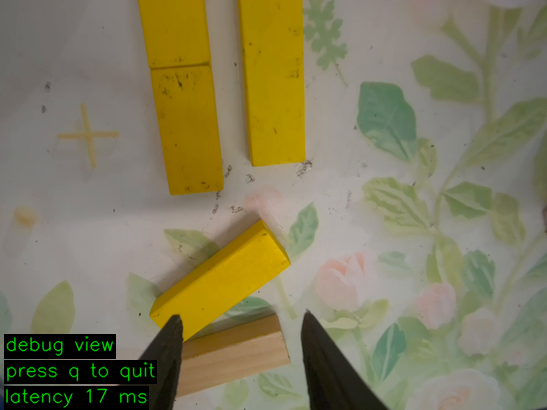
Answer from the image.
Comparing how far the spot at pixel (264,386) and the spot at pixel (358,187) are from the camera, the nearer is the spot at pixel (358,187).
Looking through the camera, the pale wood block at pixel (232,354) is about 16 cm away.
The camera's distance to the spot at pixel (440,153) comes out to 16 cm.
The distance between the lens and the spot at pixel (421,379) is 21 cm.
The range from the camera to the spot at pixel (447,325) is 20 cm.
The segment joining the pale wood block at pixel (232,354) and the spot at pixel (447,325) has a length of 17 cm.
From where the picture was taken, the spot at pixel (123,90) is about 11 cm away.
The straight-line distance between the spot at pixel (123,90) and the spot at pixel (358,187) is 15 cm.
